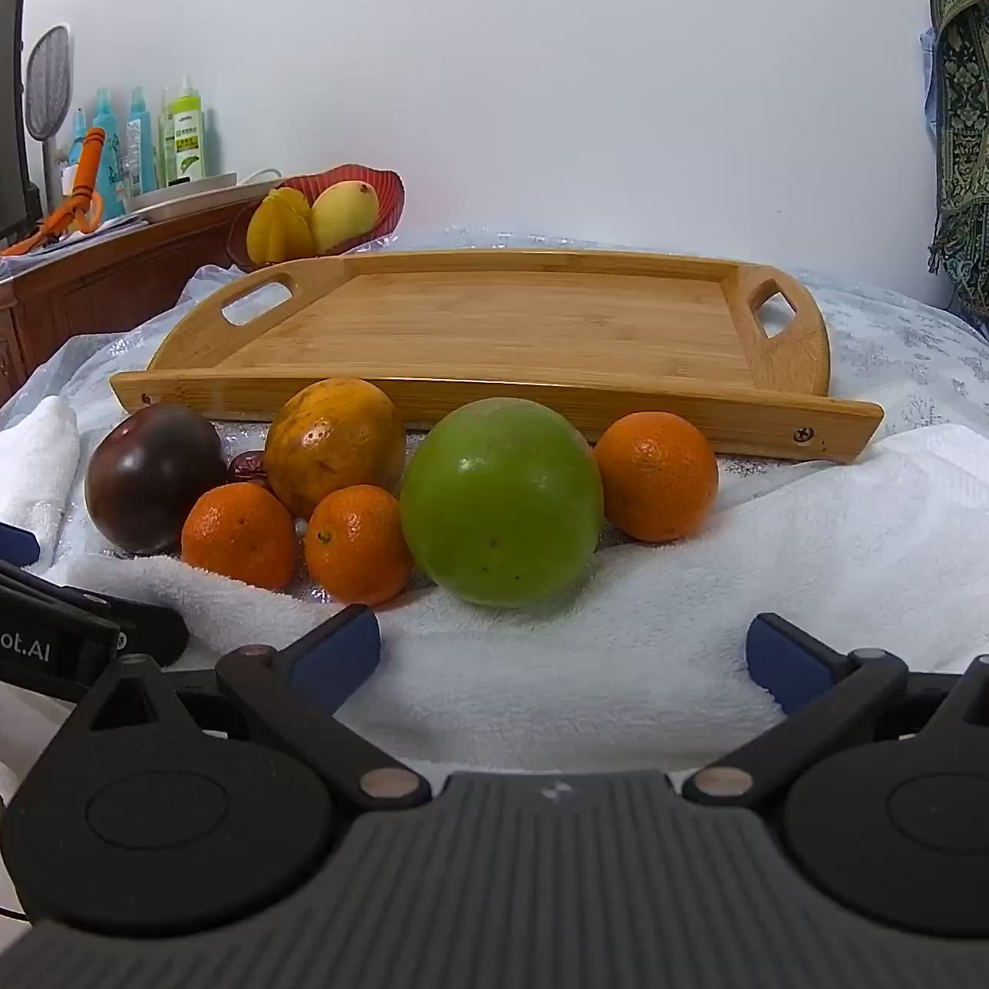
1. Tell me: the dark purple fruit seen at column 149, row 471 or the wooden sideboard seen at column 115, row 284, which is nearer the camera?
the dark purple fruit
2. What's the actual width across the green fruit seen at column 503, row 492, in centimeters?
5.4 cm
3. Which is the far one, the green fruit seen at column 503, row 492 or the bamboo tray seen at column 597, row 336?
the bamboo tray
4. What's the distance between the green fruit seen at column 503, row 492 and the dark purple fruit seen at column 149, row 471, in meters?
0.136 m
